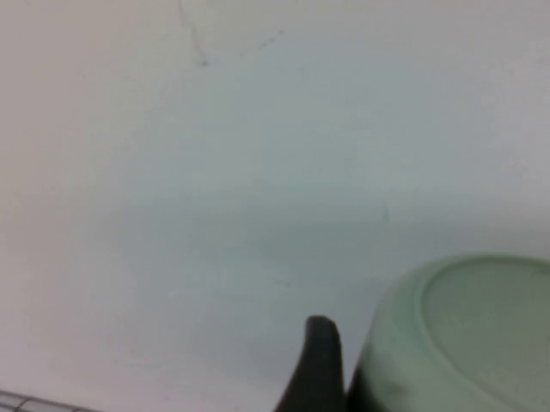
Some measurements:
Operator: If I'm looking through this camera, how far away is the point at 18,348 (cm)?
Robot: 35.9 cm.
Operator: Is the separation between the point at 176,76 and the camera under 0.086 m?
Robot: No.
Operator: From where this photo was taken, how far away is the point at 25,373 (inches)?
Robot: 14.7 in.
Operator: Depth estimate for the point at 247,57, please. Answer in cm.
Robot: 20.2 cm.
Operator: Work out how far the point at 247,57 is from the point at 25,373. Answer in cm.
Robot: 29.6 cm.
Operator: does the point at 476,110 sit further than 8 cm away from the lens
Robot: Yes.
